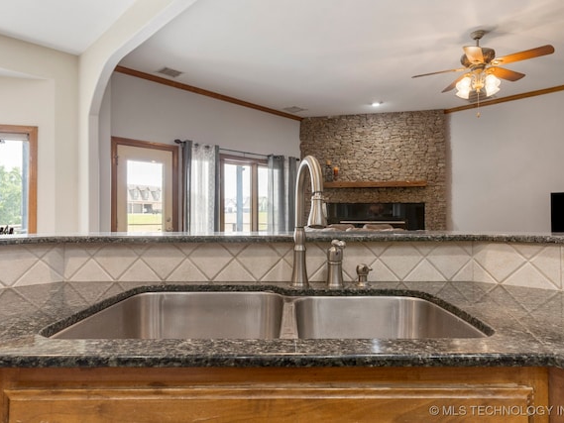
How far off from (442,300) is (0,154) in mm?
4517

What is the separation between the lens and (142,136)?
454 centimetres

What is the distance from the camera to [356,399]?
2.26 ft

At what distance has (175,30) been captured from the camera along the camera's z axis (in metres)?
3.41

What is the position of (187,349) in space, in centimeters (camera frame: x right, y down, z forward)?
(-18, 26, 72)

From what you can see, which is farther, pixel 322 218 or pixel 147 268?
pixel 147 268

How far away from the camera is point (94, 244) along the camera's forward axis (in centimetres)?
139

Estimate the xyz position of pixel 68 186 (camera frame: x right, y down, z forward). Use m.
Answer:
(-2.20, -0.26, 3.90)

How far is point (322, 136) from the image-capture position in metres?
6.65

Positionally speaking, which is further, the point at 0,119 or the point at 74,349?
the point at 0,119

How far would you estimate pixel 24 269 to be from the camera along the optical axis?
1.32m

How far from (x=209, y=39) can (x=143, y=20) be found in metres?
0.79

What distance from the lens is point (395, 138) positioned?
632 centimetres

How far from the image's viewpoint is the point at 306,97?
552 centimetres

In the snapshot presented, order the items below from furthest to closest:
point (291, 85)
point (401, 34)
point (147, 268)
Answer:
1. point (291, 85)
2. point (401, 34)
3. point (147, 268)

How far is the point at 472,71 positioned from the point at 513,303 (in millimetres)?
3054

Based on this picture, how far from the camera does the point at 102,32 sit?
3.47 meters

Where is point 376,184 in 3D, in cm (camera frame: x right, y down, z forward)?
(161, -46, 630)

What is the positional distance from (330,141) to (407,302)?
5.64 metres

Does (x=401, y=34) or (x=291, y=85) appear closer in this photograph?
(x=401, y=34)

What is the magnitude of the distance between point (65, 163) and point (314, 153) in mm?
3996

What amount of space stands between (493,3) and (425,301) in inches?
114

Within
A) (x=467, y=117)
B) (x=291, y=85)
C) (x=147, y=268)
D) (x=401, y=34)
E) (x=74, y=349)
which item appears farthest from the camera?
(x=467, y=117)
